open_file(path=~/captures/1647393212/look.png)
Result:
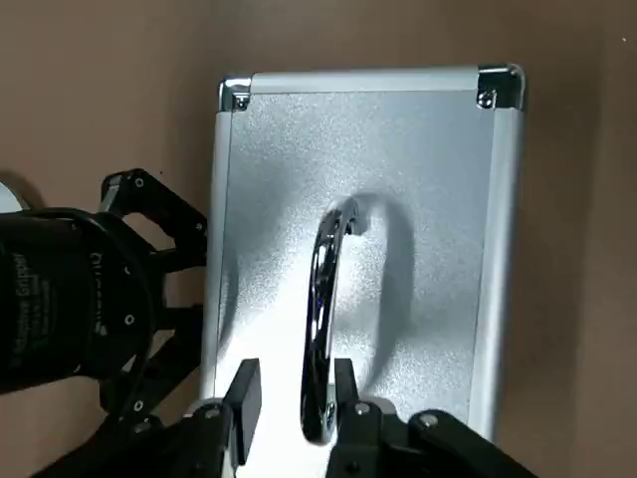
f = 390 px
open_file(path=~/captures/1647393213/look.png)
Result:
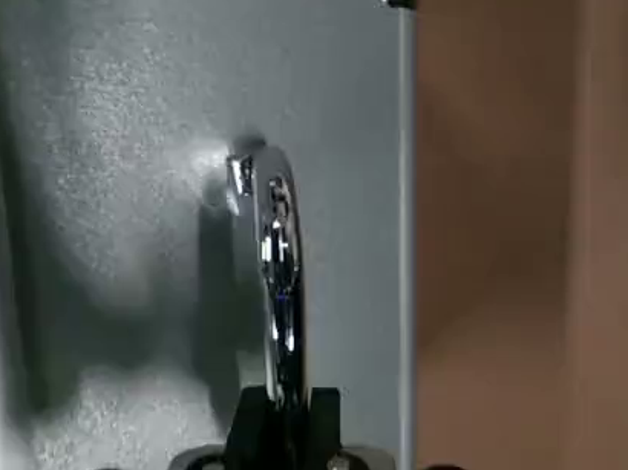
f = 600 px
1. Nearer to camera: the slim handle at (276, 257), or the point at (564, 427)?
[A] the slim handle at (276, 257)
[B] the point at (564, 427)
A
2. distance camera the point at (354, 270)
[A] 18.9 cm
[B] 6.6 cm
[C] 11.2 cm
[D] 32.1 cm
A
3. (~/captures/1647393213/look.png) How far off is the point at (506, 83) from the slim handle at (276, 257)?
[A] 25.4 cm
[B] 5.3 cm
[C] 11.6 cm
A
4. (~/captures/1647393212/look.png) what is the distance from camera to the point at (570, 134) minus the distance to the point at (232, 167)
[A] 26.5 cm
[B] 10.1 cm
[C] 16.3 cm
B
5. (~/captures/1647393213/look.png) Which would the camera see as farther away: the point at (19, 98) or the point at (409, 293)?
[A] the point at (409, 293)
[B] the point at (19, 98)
A
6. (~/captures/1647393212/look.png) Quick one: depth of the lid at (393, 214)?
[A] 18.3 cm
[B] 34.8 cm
A
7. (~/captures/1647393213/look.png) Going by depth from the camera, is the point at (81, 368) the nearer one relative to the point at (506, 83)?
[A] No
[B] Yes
B
